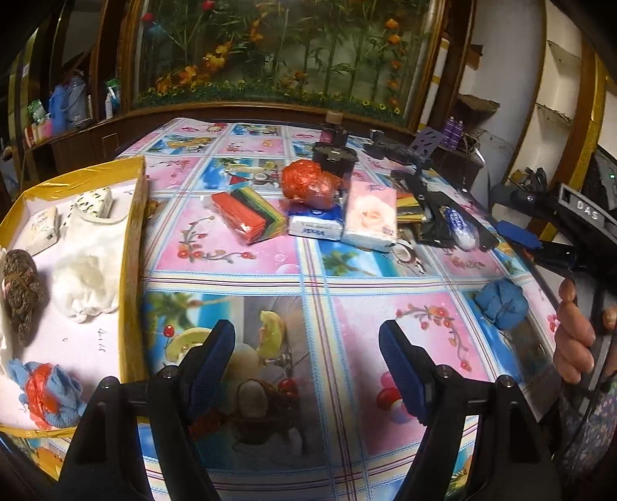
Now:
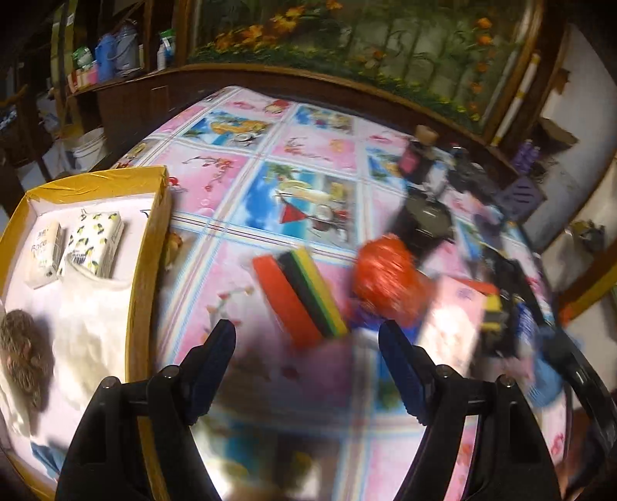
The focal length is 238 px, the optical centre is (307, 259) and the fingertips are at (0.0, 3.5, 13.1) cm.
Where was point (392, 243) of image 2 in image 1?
[305, 161]
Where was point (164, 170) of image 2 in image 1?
[142, 161]
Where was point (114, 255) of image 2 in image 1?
[108, 213]
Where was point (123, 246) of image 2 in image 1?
[114, 211]
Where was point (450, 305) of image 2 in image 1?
[363, 194]
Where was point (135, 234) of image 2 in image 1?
[122, 204]
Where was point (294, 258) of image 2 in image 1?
[241, 191]
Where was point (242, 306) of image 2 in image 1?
[207, 226]
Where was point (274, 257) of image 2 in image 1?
[226, 193]
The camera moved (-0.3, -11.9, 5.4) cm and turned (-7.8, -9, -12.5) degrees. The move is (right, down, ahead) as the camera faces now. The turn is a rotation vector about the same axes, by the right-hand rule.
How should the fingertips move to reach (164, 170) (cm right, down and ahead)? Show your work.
In image 1: (142, 161)
Lens distortion: too large to triangulate
Depth by eye ≈ 18.8 cm
Right of the camera ≈ -13.8 cm
Down from the camera ≈ -8.6 cm
Offset = (right, down, depth) − fingertips = (-13.8, -8.6, 18.8) − (0.0, 3.5, 13.1) = (-13.8, -12.1, 5.7) cm
Between the fingers? no
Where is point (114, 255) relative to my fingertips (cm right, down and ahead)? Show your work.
In image 1: (108, 213)
Lens distortion: too large to triangulate
Depth by eye ≈ 16.0 cm
Right of the camera ≈ -17.2 cm
Down from the camera ≈ -0.4 cm
Offset = (right, down, depth) − fingertips = (-17.2, -0.4, 16.0) − (0.0, 3.5, 13.1) = (-17.2, -3.9, 2.9) cm
Between the fingers? no
